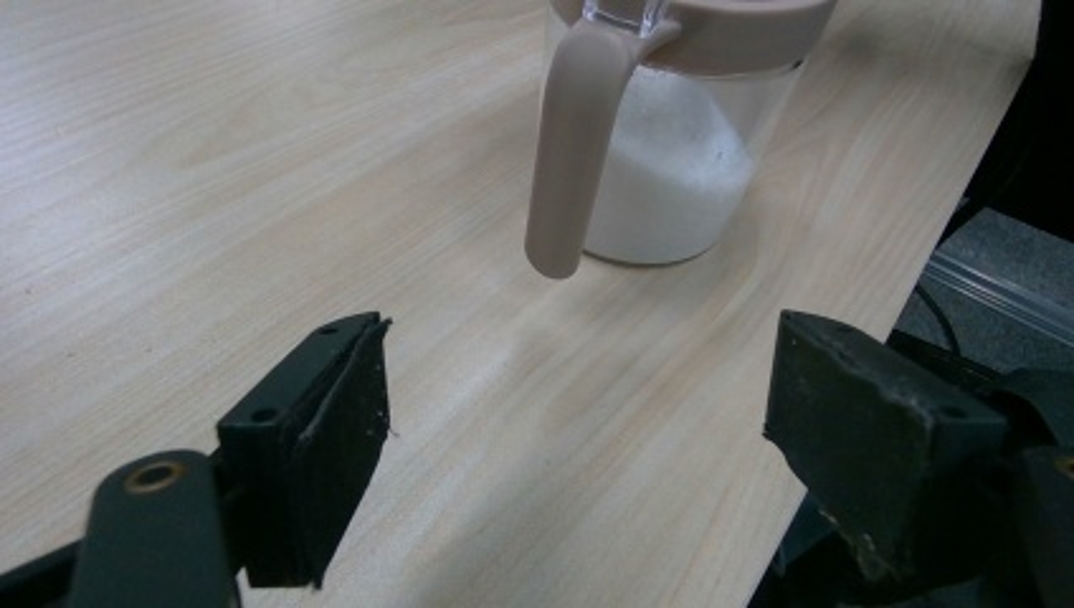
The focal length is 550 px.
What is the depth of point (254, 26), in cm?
27.9
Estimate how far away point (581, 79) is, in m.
0.122
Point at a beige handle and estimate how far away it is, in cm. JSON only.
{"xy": [599, 57], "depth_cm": 12.0}
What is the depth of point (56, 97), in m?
0.225
